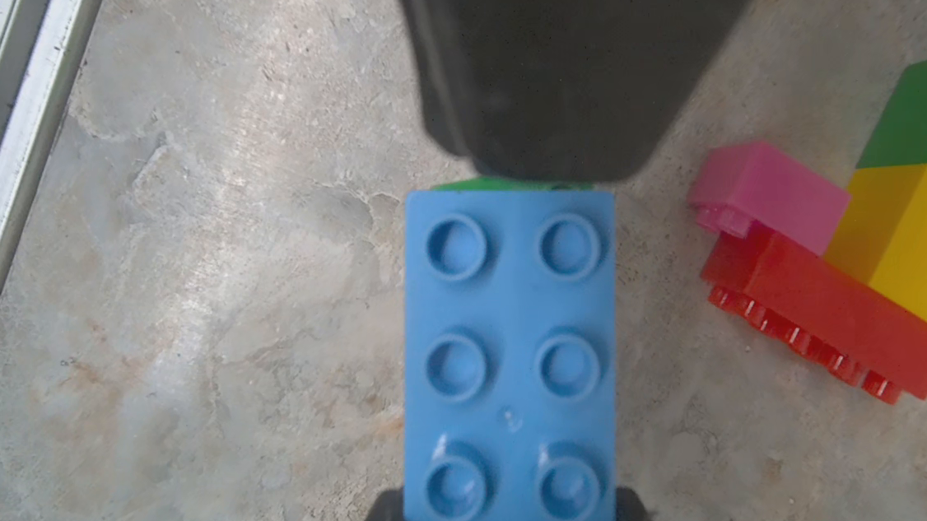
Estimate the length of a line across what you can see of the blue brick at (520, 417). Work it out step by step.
True size ≈ 3.2 cm
Endpoints: (405, 416), (615, 418)
Size in the image = sqrt((615 - 405)^2 + (418 - 416)^2) = 210 px
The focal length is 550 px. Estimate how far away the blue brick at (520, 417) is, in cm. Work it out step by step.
Depth = focal length * true size / size in the image = 550 * 3.2 / 210 = 8.4 cm
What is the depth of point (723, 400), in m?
0.194
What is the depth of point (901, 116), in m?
0.186
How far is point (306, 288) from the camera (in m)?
0.183
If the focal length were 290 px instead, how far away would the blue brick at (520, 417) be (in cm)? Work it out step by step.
Depth = focal length * true size / size in the image = 290 * 3.2 / 210 = 4.4 cm
